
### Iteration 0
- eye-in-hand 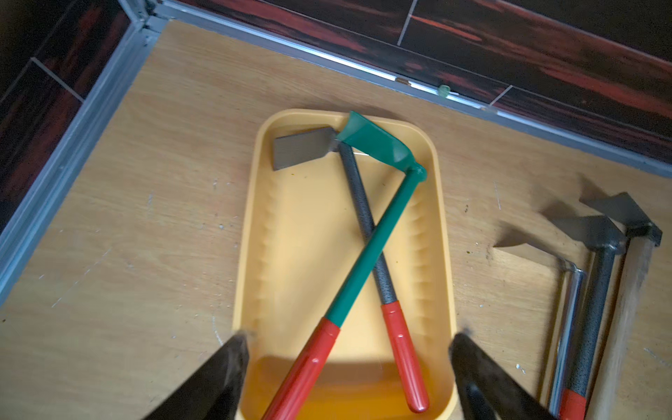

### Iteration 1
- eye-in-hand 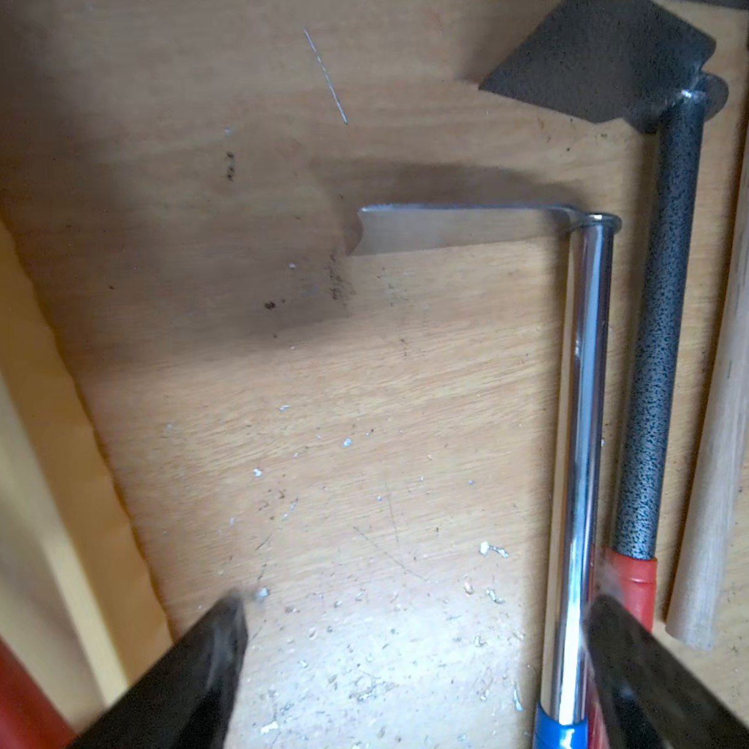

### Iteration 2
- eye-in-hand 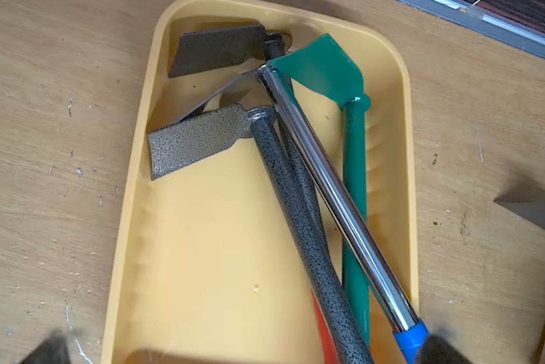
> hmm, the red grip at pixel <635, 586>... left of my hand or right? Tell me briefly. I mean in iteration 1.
Right for the red grip at pixel <635, 586>.
